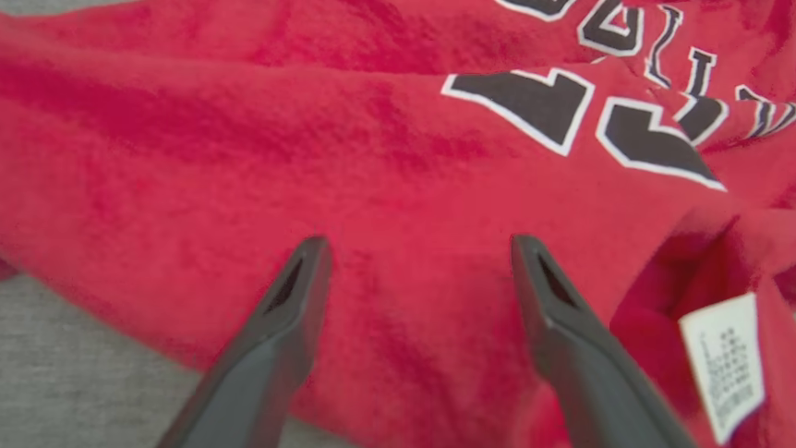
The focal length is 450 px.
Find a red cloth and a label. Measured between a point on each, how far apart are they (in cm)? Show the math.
Red cloth: pixel (394, 93), depth ≈ 12.9 cm
Label: pixel (723, 368), depth ≈ 10.1 cm
Offset across the image ≈ 10.4 cm
Depth offset = 12.9 − 10.1 = 2.8 cm
Total distance = √(offset across the image² + depth offset²) = √(10.4² + 2.8²) = 10.8 cm
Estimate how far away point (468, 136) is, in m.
0.129
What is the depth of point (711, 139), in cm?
16.7
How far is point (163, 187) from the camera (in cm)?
11.6
